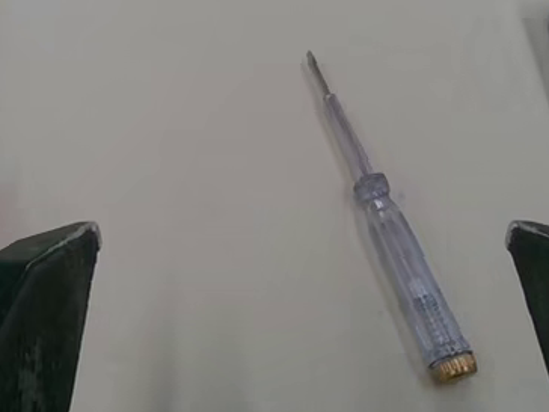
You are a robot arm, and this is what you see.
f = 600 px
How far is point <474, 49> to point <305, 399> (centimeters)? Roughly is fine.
17 cm
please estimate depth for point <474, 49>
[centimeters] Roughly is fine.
25 cm
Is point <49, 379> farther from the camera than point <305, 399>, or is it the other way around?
point <305, 399>
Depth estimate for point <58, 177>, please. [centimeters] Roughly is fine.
19 cm
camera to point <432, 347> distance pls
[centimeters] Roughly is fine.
18 cm
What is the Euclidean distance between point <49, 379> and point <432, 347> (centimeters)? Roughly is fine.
13 cm
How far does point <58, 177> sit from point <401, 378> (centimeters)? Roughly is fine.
12 cm
